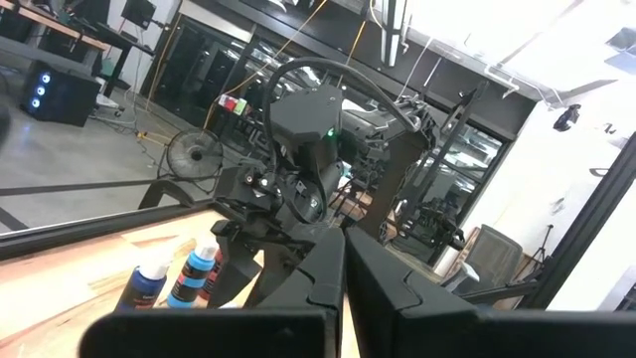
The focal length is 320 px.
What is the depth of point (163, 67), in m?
4.232
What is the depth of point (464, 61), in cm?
358.1
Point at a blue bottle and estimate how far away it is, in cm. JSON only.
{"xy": [200, 263], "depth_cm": 40.5}
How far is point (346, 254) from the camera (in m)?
0.088
